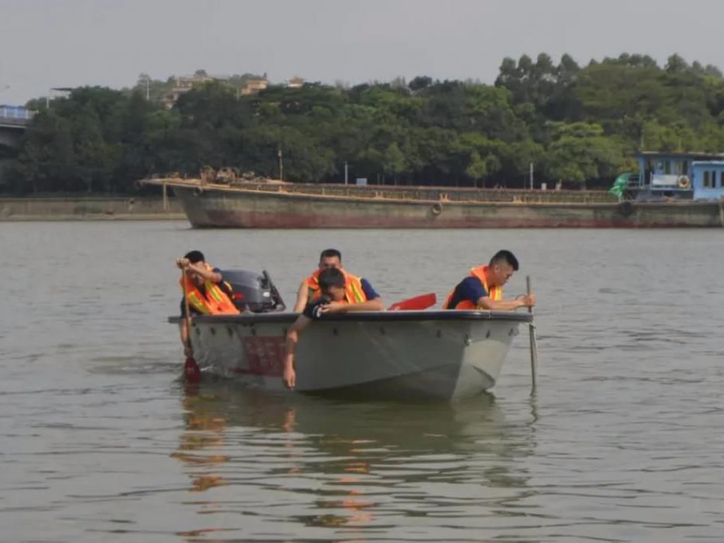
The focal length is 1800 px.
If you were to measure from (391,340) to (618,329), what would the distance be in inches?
505

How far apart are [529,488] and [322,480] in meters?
1.69

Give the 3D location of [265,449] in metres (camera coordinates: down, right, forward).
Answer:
(1.62, -0.88, 16.34)

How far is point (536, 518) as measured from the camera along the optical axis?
1299 cm

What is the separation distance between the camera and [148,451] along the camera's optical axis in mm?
16263

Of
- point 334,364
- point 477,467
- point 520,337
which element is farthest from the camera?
point 520,337

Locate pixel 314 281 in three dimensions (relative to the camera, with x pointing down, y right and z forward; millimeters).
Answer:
(101, -503, 18824)

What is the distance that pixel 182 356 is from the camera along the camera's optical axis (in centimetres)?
2579

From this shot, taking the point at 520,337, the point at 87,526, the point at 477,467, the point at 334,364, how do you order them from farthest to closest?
the point at 520,337 > the point at 334,364 > the point at 477,467 > the point at 87,526

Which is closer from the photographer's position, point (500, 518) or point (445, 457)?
point (500, 518)

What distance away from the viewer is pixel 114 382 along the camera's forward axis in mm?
22315

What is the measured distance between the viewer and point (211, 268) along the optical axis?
22.0 metres

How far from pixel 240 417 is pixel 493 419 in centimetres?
263

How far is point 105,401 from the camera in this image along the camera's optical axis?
20.2m

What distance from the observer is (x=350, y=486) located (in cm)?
1423

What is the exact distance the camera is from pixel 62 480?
47.7ft

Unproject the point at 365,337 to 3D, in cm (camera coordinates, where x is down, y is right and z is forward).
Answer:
(68, 3, 1828)

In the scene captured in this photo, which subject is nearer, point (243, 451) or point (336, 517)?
point (336, 517)

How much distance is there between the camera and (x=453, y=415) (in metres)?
18.3

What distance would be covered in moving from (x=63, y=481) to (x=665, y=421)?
6.61 metres

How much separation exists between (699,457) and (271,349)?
18.2 feet

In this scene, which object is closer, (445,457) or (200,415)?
(445,457)

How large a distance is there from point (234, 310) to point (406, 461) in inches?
249
